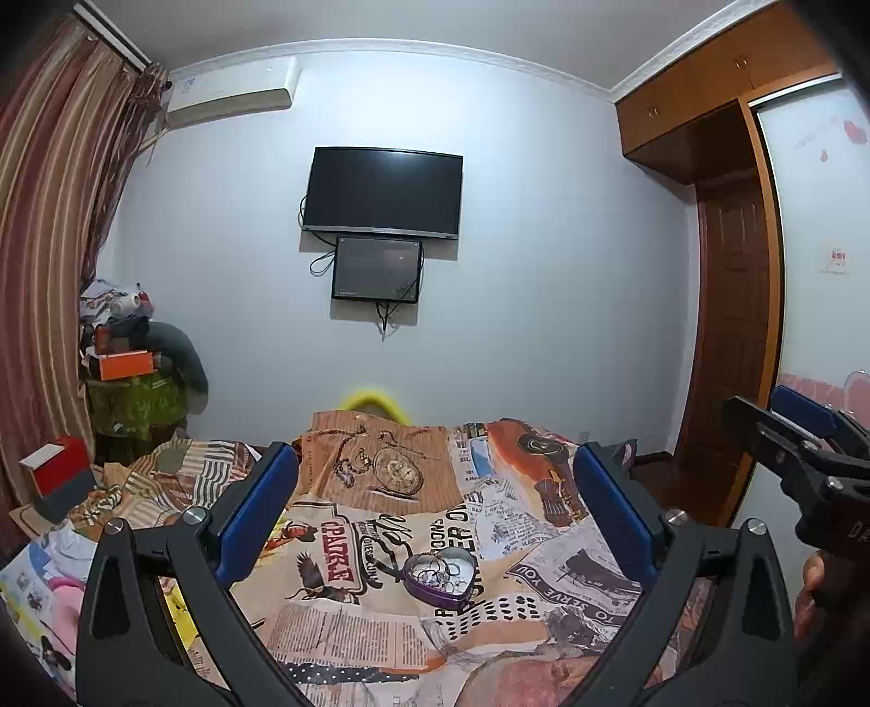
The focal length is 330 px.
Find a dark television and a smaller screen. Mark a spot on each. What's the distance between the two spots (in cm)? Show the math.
Dark television: pixel (384, 193), depth ≈ 142.1 cm
Smaller screen: pixel (377, 270), depth ≈ 146.2 cm
Gap across the image ≈ 36.5 cm
Depth gap = 146.2 - 142.1 = 4.1 cm
Total distance = √(gap across the image² + depth gap²) = √(36.5² + 4.1²) = 36.7 cm
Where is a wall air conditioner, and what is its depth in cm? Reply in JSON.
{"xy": [234, 95], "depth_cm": 114.1}
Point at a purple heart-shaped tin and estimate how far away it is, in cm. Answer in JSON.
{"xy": [442, 577], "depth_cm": 37.7}
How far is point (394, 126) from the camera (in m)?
1.438
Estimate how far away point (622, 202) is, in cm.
167.1
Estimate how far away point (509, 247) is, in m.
1.610
